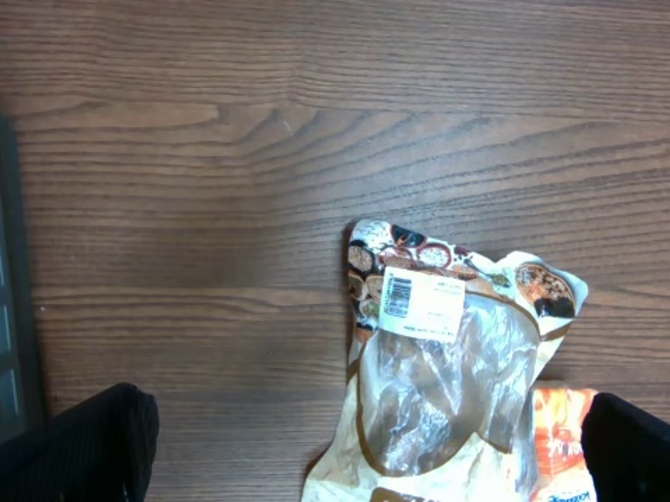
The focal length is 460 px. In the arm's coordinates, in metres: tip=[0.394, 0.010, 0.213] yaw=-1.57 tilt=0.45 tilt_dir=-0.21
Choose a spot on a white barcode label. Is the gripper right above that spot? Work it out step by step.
White barcode label: pixel (422, 301)
Where the gripper would land: (332, 296)
Offset right in the image ~ 0.052 m
Offset up in the image ~ 0.003 m
Image right, in the arm's axes = (cos(yaw), sin(yaw)) = (cos(-1.57), sin(-1.57)) = (0.001, -1.000)
Image up, in the arm's axes = (-sin(yaw), cos(yaw)) = (1.000, 0.001)
Move = offset right * image right + offset up * image up = 0.052 * (0.001, -1.000) + 0.003 * (1.000, 0.001) = (0.003, -0.052) m
Goal = tip + move = (0.394, 0.010) + (0.003, -0.052) = (0.397, -0.042) m
Distance to move = sqrt(0.003**2 + (-0.052)**2) = 0.052 m
Lined up (within 0.02 m)? 0.052 >= 0.02, so no
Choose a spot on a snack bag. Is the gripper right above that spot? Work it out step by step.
Snack bag: pixel (465, 315)
Where the gripper would land: (332, 296)
Offset right in the image ~ 0.078 m
Offset up in the image ~ -0.006 m
Image right, in the arm's axes = (cos(yaw), sin(yaw)) = (cos(-1.57), sin(-1.57)) = (0.001, -1.000)
Image up, in the arm's axes = (-sin(yaw), cos(yaw)) = (1.000, 0.001)
Move = offset right * image right + offset up * image up = 0.078 * (0.001, -1.000) + (-0.006) * (1.000, 0.001) = (-0.006, -0.078) m
Goal = tip + move = (0.394, 0.010) + (-0.006, -0.078) = (0.388, -0.068) m
Distance to move = sqrt((-0.006)**2 + (-0.078)**2) = 0.078 m
Lined up (within 0.02 m)? 0.078 >= 0.02, so no
